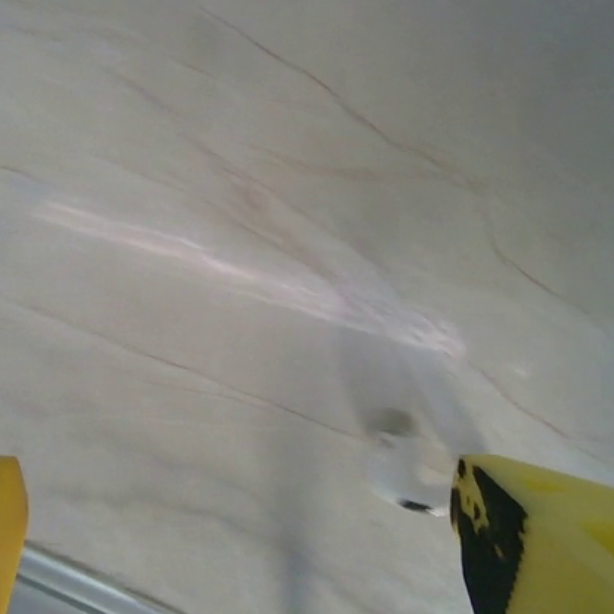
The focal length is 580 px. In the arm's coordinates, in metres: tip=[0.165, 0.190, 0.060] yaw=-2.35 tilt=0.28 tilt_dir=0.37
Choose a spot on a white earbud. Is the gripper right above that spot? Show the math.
White earbud: at (405, 473)
Where the gripper would land: (292, 334)
Offset right in the picture: about 0.029 m
Offset up in the picture: about -0.036 m
Picture right, in the arm's axes = (cos(yaw), sin(yaw)) = (cos(-2.35), sin(-2.35)) = (-0.703, -0.711)
Picture up, in the arm's axes = (-sin(yaw), cos(yaw)) = (0.711, -0.703)
Move = offset right * picture right + offset up * picture up = 0.029 * (-0.703, -0.711) + (-0.036) * (0.711, -0.703) = (-0.046, 0.005) m
Target = tip + move = (0.165, 0.190) + (-0.046, 0.005) = (0.119, 0.195) m
Distance to move = sqrt((-0.046)^2 + 0.005^2) = 0.046 m
Lined up (within 0.02 m)? 0.046 >= 0.02, so no
